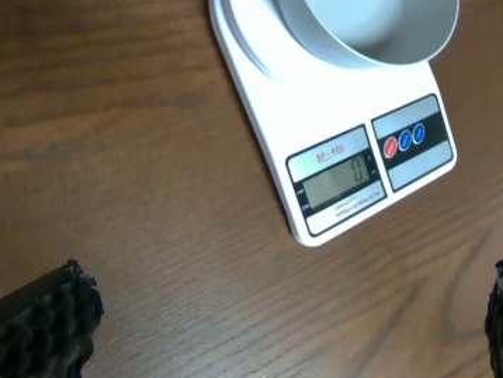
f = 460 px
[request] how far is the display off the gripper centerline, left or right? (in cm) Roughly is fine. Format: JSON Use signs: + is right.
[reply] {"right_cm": 3}
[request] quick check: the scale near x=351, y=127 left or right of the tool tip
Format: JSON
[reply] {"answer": "right"}
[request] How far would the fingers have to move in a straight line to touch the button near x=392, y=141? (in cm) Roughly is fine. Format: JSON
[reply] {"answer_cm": 25}
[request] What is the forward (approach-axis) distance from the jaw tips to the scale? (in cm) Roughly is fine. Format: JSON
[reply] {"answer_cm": 21}
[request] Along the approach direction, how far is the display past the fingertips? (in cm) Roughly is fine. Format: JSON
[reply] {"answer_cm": 19}
